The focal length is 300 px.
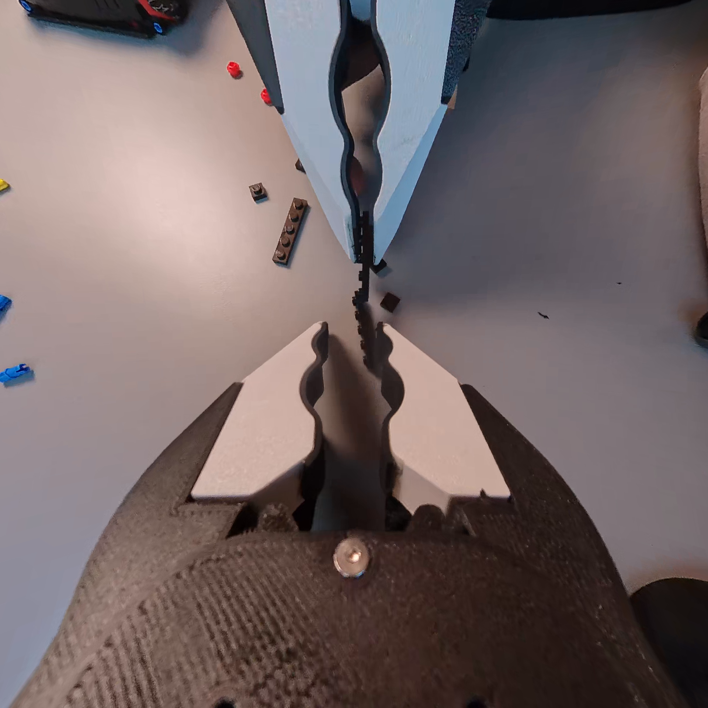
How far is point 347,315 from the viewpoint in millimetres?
159

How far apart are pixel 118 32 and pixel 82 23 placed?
2.5 centimetres

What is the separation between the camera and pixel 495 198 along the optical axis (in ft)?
0.562

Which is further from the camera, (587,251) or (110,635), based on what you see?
(587,251)

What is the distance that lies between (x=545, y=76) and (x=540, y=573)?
0.268 metres

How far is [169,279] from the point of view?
165 millimetres

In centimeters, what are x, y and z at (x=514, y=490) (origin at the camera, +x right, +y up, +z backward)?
(3.5, -3.0, -6.5)

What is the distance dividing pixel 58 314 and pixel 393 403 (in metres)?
0.188

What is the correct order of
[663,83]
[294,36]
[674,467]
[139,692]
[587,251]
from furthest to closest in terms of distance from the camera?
[663,83], [587,251], [674,467], [294,36], [139,692]

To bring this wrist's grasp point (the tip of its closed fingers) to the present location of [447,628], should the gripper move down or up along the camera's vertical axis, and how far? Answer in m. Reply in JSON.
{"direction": "down", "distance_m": 0.054}

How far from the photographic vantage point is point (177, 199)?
0.175 metres

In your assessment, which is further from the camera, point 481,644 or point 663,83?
point 663,83

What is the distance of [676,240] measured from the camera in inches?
6.43

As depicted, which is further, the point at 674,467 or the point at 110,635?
the point at 674,467

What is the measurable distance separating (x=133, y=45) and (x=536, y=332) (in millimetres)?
315

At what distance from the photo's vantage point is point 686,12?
0.640 feet

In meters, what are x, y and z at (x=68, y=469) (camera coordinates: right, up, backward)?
(-0.140, -0.057, -0.145)

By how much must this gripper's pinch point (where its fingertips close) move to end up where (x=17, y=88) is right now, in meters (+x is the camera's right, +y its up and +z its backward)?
(-0.218, 0.158, -0.040)

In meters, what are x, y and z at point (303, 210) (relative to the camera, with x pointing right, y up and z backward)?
(-0.029, 0.082, -0.169)

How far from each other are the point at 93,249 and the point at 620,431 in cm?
29.5

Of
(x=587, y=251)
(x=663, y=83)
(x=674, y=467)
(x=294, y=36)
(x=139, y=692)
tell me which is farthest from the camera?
(x=663, y=83)

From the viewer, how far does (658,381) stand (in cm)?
14.8

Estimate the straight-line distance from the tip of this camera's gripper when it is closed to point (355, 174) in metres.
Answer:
0.094

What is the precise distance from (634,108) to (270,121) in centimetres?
22.3

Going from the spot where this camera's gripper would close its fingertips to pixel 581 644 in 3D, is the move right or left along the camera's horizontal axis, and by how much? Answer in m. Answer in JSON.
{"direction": "right", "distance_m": 0.032}

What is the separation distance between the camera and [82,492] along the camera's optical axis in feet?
0.469

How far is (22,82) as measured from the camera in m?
0.194
